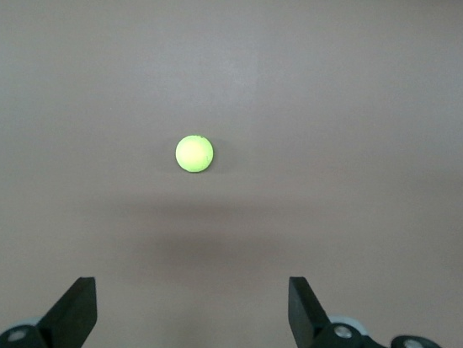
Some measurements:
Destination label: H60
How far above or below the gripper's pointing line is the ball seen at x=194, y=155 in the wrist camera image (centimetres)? up 3.4
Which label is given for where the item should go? The item should go to H60.
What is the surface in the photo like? It is a plain, smooth, greyish-brown surface.
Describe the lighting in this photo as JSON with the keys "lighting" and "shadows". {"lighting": "soft and diffuse", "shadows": "faint and soft-edged"}
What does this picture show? A bright yellow-green ball sits on a plain greyish surface, with two dark gripper fingers visible at the bottom edge.
